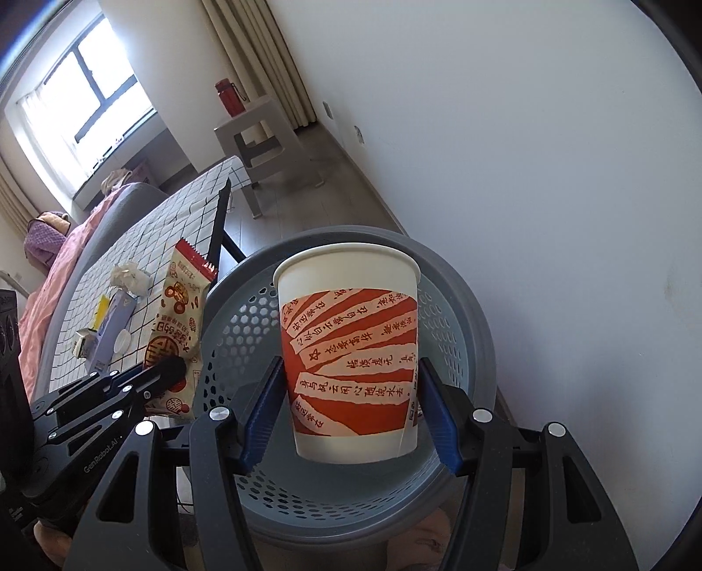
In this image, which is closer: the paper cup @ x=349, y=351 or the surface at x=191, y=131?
the paper cup @ x=349, y=351

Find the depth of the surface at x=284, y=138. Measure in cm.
96.8 centimetres

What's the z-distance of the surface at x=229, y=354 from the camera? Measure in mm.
261 millimetres

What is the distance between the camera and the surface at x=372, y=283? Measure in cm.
9.7 centimetres

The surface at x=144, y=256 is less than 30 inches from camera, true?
yes

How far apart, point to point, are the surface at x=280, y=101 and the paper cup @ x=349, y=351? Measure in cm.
197.1 centimetres

